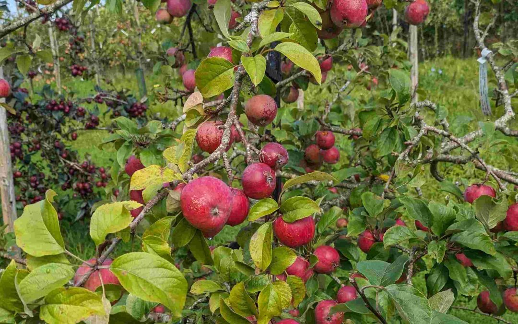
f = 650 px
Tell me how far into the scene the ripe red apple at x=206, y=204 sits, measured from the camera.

Close to 79 cm.

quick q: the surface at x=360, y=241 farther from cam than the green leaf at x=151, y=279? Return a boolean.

True

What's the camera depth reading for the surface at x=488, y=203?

It's 98 cm away.

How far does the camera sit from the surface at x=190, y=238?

87 cm or so.

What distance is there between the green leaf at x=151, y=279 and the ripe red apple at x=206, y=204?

12 cm

